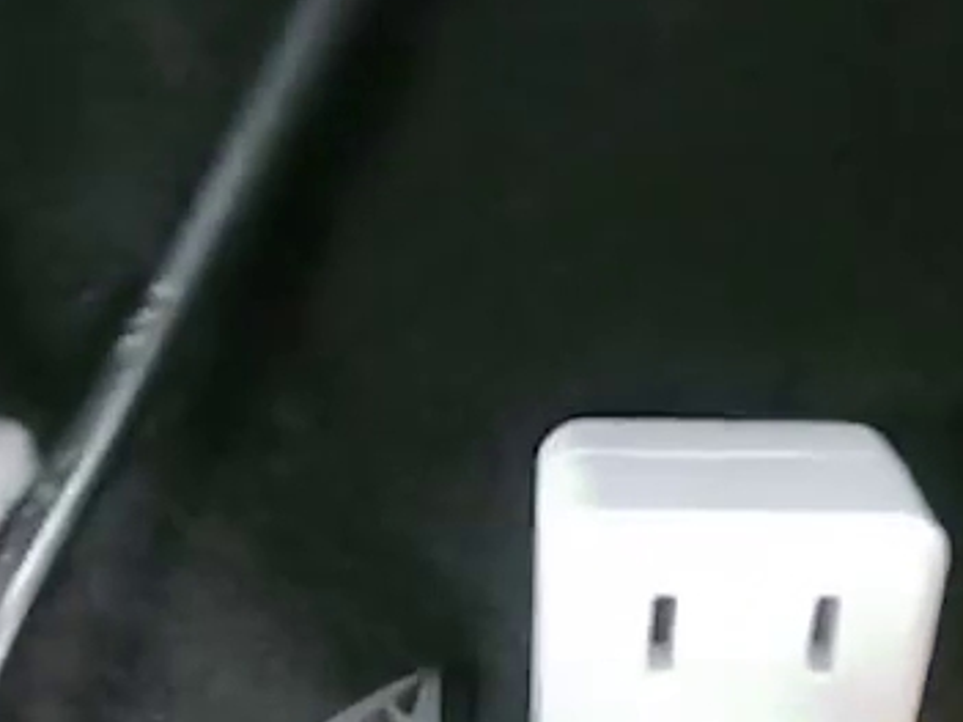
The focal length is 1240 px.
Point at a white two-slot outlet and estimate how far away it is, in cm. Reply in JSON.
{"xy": [742, 575], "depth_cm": 9.4}
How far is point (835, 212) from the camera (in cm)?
10.1
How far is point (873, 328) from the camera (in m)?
0.105
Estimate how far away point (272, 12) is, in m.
0.094
